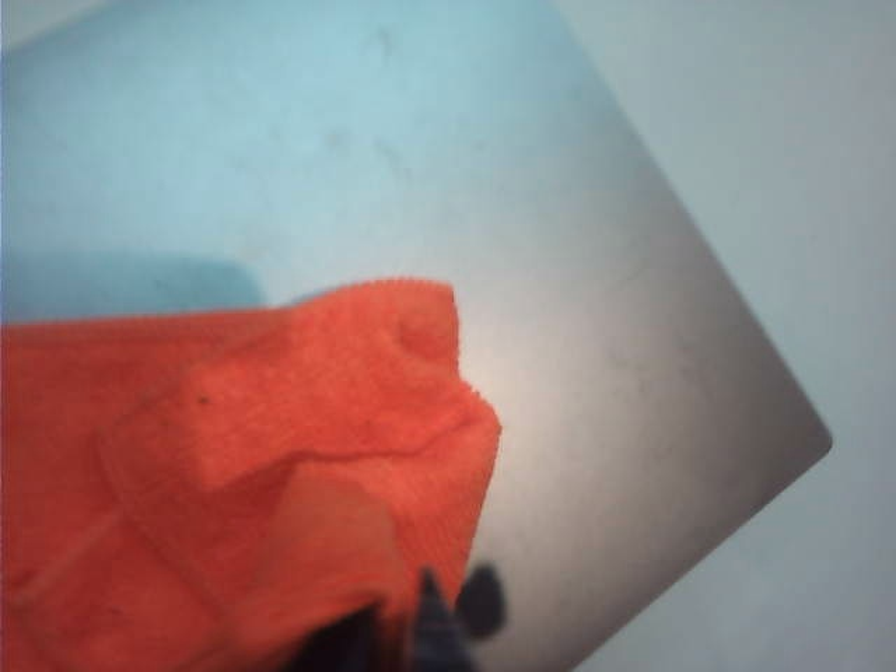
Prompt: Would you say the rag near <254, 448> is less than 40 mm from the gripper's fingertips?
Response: No

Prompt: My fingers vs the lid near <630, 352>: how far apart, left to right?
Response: Right 6.1 cm

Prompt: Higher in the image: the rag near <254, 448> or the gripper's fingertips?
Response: The rag near <254, 448>

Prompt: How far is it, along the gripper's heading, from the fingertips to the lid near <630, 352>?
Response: Around 10.6 cm

